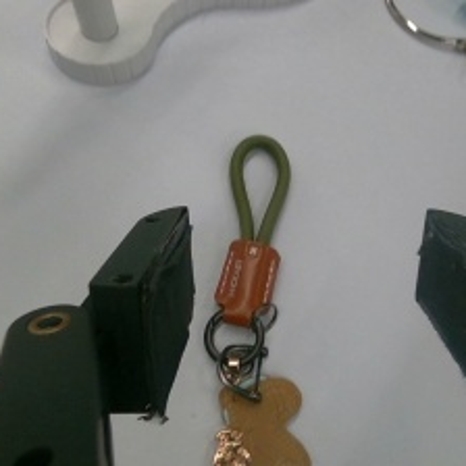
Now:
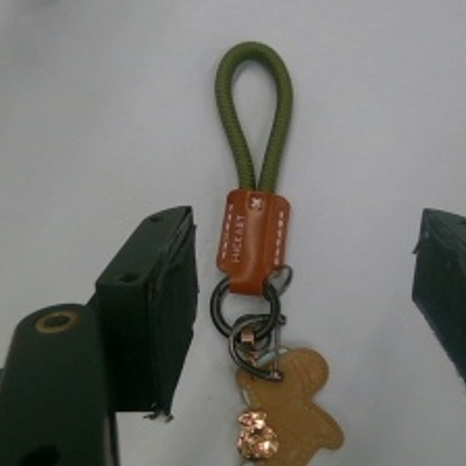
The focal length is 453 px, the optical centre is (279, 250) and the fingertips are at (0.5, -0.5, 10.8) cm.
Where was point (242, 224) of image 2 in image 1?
[240, 266]
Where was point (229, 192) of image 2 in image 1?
[232, 241]
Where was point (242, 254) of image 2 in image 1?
[237, 290]
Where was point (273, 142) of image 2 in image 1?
[272, 207]
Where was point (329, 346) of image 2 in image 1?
[305, 379]
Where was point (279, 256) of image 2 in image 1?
[268, 296]
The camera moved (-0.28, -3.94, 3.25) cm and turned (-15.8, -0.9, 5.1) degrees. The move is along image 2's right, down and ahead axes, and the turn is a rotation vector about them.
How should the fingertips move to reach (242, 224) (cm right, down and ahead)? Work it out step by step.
In image 1: (240, 266)
Lens distortion: small
Without the rotation = (240, 266) rotated by (15.8, 0.9, -5.1) degrees = (242, 142)
Parallax in y = 142 - 224 = -82 px
Pixels from centre = 142 - 250 = -108 px
Depth = (focal length × move down - pixels from centre × move ahead) / parallax = (453 × (-3.94) - (-108) × 3.25) / (-82) = (-1784.82 - (-351)) / (-82) = -1433.82 / (-82) = 17.5 cm
Right of the camera = (x - centre x) × depth / focal length = (242 - 279) × 17.5 / 453 = -1.4 cm
Down from the camera = (y - centre y) × depth / focal length = (224 - 250) × 17.5 / 453 = -1.0 cm
Offset = (right, down, depth) - fingertips = (-1.4, -1.0, 17.5) - (0.5, -0.5, 10.8) = (-1.9, -0.5, 6.7) cm
If I closed now, would that point be between the fingertips? no
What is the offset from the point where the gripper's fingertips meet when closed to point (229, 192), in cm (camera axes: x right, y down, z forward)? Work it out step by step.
In image 1: (232, 241)
Lens distortion: small
Without the rotation = (232, 241) rotated by (15.8, 0.9, -5.1) degrees = (231, 117)
Parallax in y = 117 - 192 = -75 px
Pixels from centre = 117 - 250 = -133 px
Depth = (focal length × move down - pixels from centre × move ahead) / parallax = (453 × (-3.94) - (-133) × 3.25) / (-75) = (-1784.82 - (-432.25)) / (-75) = -1352.57 / (-75) = 18.0 cm
Right of the camera = (x - centre x) × depth / focal length = (229 - 279) × 18.0 / 453 = -2.0 cm
Down from the camera = (y - centre y) × depth / focal length = (192 - 250) × 18.0 / 453 = -2.3 cm
Offset = (right, down, depth) - fingertips = (-2.0, -2.3, 18.0) - (0.5, -0.5, 10.8) = (-2.5, -1.8, 7.2) cm
If I closed now, would that point be between the fingertips? no
